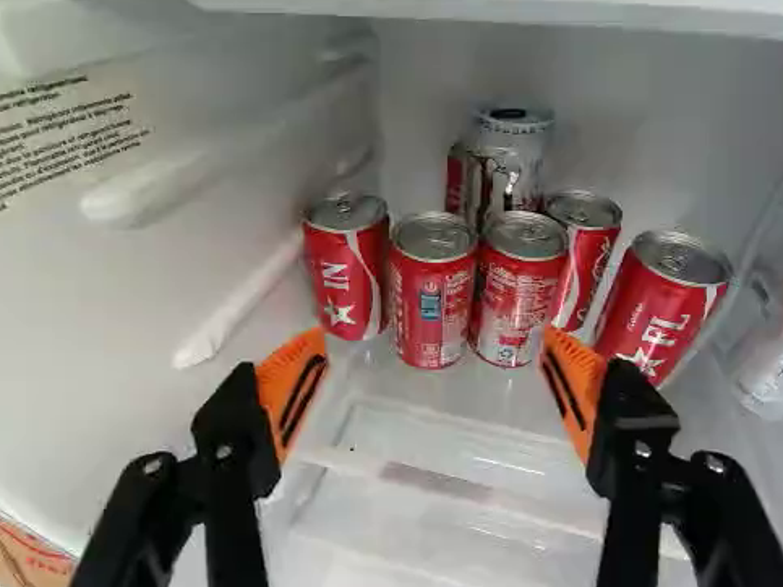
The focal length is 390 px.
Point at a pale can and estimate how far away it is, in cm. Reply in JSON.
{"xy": [432, 273], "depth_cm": 22.2}
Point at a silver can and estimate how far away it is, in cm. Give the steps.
Pixel: (506, 145)
Edge pixels: (466, 164), (541, 176)
Span in the image = sqrt((541 - 466)^2 + (176 - 164)^2) = 76 px
Physical span: about 5.3 cm
Depth = focal length * physical span / span in the image = 390 * 5.3 / 76 = 27.2 cm
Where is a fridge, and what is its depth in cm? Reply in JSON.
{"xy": [153, 55], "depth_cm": 15.1}
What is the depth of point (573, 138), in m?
0.351
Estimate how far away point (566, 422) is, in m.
0.154
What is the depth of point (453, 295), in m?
0.234
